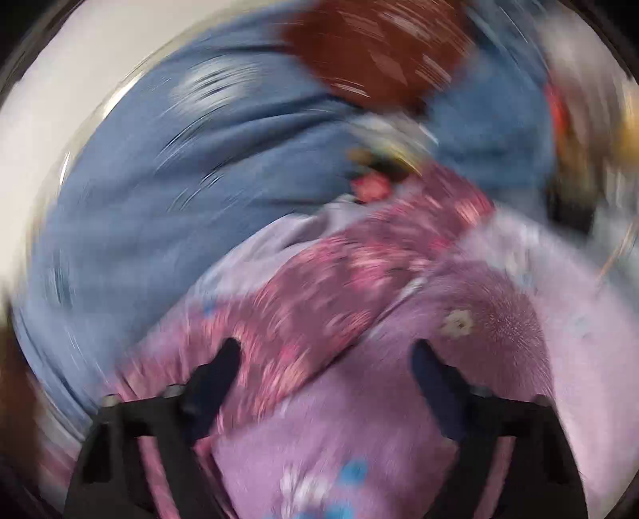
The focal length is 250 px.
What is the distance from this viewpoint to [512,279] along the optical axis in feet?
0.475

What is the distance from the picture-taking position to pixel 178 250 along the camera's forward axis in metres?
0.344

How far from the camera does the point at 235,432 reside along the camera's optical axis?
20.2 cm

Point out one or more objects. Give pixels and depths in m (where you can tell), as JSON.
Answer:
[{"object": "lilac sheet", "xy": [499, 359], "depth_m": 0.119}, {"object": "dark red cloth", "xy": [379, 47]}]

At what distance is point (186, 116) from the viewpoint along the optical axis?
0.286 meters

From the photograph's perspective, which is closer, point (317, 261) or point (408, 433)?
point (408, 433)

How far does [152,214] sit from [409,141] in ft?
1.295

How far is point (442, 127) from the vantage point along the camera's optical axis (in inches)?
8.39

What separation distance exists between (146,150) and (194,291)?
252mm

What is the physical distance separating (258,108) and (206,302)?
31.3 centimetres

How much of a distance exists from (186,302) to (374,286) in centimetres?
33.3

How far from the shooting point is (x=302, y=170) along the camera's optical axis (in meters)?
0.352

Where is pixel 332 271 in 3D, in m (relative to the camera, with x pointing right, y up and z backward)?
(0.009, 0.001, -0.234)

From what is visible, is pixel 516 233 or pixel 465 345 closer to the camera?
pixel 465 345

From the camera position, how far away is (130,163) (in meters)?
0.278

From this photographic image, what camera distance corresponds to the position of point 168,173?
29.7 cm

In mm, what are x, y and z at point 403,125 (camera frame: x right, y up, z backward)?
(97, 177, -245)

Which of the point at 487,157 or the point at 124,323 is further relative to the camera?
the point at 124,323
